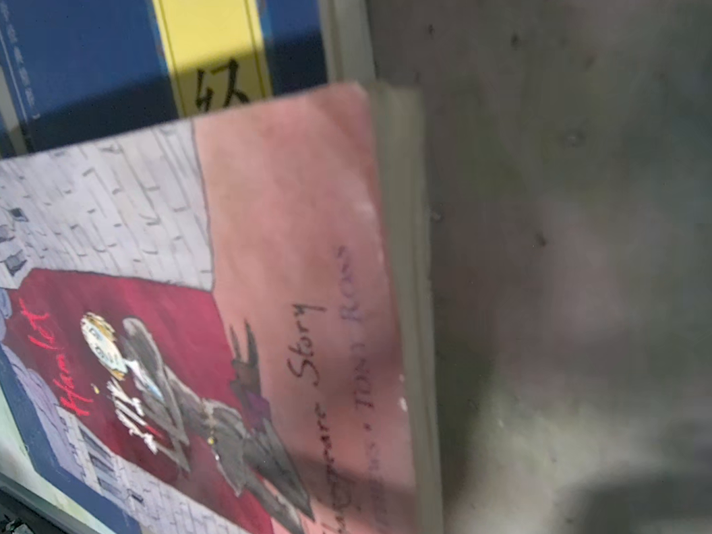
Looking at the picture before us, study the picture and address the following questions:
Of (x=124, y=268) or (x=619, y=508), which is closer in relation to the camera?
(x=619, y=508)

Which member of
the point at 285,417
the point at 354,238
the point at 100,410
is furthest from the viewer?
the point at 100,410

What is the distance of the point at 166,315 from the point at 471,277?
7.1 centimetres

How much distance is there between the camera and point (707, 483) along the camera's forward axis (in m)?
0.080

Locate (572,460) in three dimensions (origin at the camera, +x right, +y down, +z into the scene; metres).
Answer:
(0.045, 0.038, 0.092)

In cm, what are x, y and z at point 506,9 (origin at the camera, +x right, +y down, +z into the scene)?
(2.5, -3.9, 8.2)

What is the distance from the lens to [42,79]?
12.8cm

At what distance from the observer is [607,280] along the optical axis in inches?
3.24

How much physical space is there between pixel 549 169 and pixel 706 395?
0.145 ft

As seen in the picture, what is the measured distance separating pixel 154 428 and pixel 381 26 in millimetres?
120

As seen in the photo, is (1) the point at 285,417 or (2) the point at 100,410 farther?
(2) the point at 100,410

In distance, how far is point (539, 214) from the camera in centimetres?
8.6

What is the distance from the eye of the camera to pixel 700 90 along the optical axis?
0.071 metres

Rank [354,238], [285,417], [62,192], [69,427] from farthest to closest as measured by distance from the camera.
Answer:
[69,427] → [62,192] → [285,417] → [354,238]

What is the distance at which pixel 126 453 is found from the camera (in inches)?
6.12

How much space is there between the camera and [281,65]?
8.2 centimetres

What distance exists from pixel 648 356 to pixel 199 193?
0.085 m

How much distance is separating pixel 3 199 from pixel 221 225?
99mm

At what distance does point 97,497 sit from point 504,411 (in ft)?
0.612

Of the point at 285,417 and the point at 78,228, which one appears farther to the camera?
the point at 78,228

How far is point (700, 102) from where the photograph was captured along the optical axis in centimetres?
7.1

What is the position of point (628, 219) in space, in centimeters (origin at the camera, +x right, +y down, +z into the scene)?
(4.5, -0.7, 7.9)

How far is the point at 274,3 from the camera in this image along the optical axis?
0.080m
